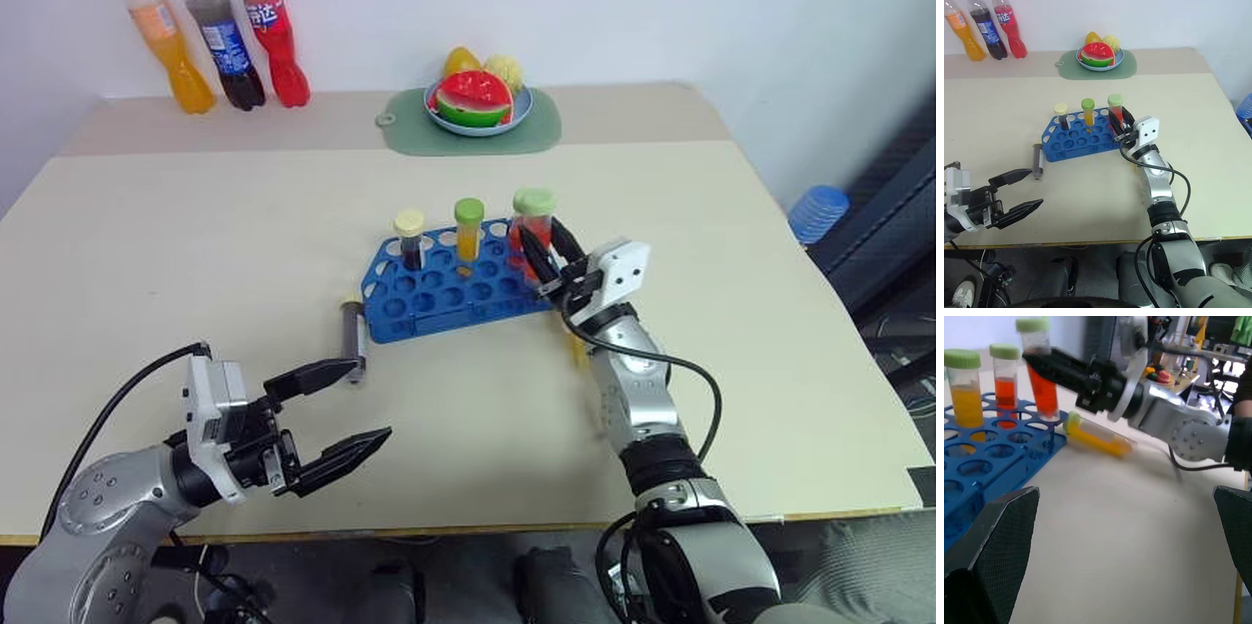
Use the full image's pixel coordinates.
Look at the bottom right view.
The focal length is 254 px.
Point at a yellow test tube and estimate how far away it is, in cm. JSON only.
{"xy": [1098, 438], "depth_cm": 37.5}
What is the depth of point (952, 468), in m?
0.217
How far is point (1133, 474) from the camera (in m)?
0.337
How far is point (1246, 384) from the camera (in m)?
1.006
